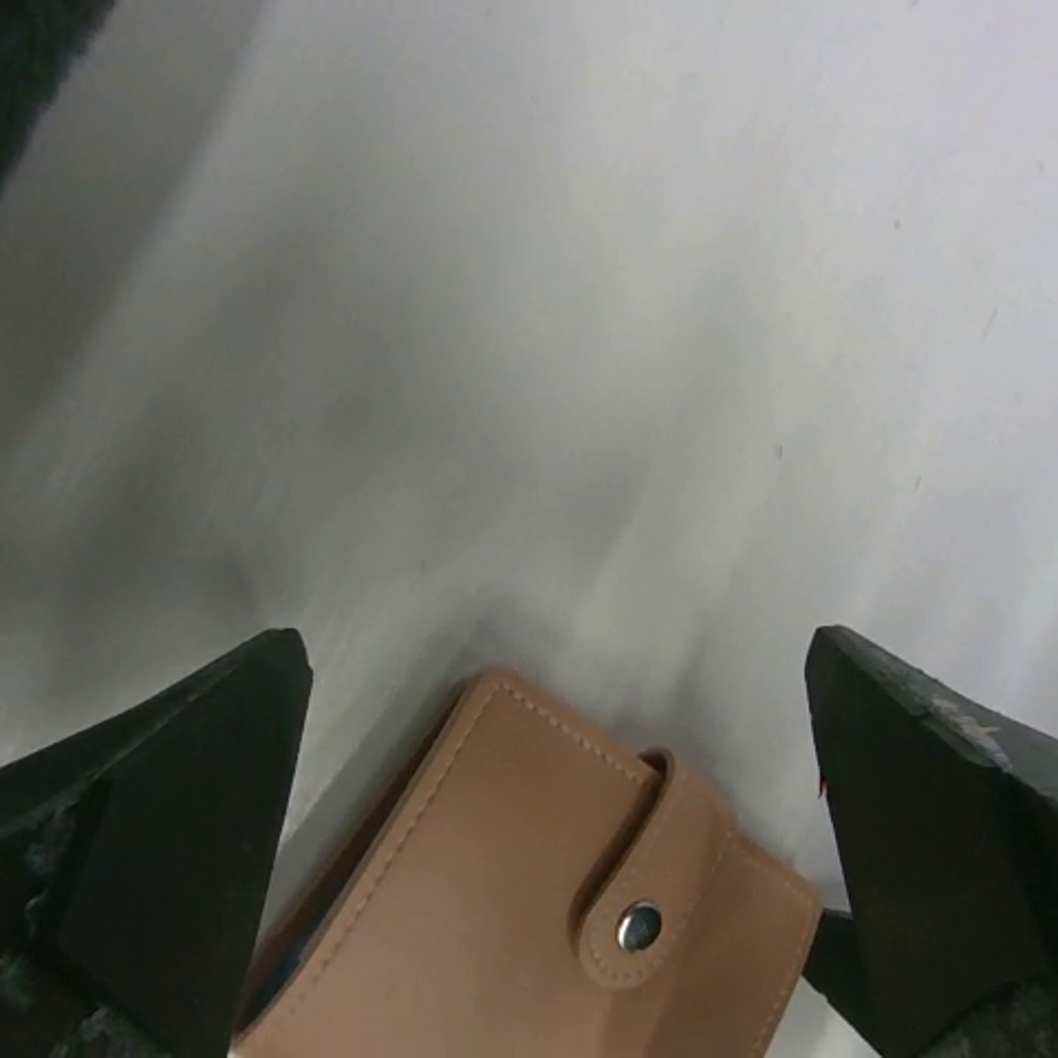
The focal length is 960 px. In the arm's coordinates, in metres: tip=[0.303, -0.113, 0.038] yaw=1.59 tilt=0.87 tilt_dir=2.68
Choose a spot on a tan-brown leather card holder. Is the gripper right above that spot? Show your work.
Tan-brown leather card holder: at (563, 920)
Spot straight below the gripper: (479, 615)
Gap right in the picture ≈ 0.009 m
Gap up in the picture ≈ -0.055 m
Picture right, in the arm's axes = (cos(yaw), sin(yaw)) = (cos(1.59), sin(1.59)) = (-0.019, 1.000)
Picture up, in the arm's axes = (-sin(yaw), cos(yaw)) = (-1.000, -0.019)
Move = gap right × picture right + gap up × picture up = 0.009 × (-0.019, 1.000) + (-0.055) × (-1.000, -0.019) = (0.055, 0.010) m
New position = tip + move = (0.303, -0.113) + (0.055, 0.010) = (0.358, -0.103) m
Length of the move = √(0.055² + 0.010²) = 0.056 m
Lined up (within 0.02 m)? 0.056 ≥ 0.02, so no
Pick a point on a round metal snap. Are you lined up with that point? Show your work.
Round metal snap: at (640, 924)
Spot straight below the gripper: (479, 615)
Gap right in the picture ≈ 0.024 m
Gap up in the picture ≈ -0.058 m
Picture right, in the arm's axes = (cos(yaw), sin(yaw)) = (cos(1.59), sin(1.59)) = (-0.019, 1.000)
Picture up, in the arm's axes = (-sin(yaw), cos(yaw)) = (-1.000, -0.019)
Move = gap right × picture right + gap up × picture up = 0.024 × (-0.019, 1.000) + (-0.058) × (-1.000, -0.019) = (0.058, 0.025) m
New position = tip + move = (0.303, -0.113) + (0.058, 0.025) = (0.361, -0.088) m
Length of the move = √(0.058² + 0.025²) = 0.063 m
Lined up (within 0.02 m)? 0.063 ≥ 0.02, so no
